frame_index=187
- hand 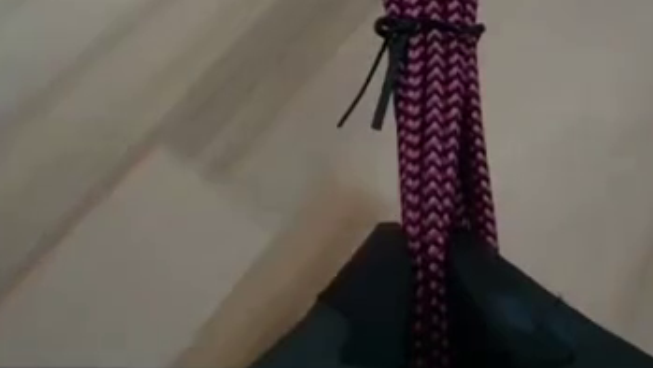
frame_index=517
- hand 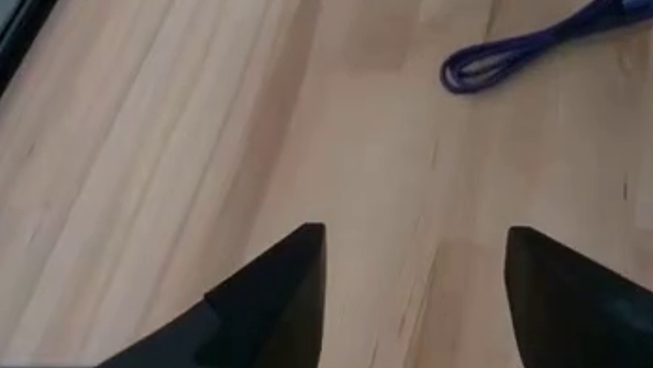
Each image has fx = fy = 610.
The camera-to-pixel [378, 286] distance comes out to 13 inches.
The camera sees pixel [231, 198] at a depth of 15 inches.
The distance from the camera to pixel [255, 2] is 18 inches.
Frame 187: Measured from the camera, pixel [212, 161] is 7 inches away.
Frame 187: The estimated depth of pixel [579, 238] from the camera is 8 inches.
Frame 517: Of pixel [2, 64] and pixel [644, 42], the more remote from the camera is pixel [2, 64].
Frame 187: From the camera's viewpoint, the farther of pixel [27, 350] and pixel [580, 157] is pixel [580, 157].
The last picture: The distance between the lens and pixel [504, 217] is 12 inches.
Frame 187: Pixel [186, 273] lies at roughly 7 inches from the camera.
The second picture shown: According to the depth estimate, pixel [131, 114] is 18 inches from the camera.
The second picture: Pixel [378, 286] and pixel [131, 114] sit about 9 inches from each other.
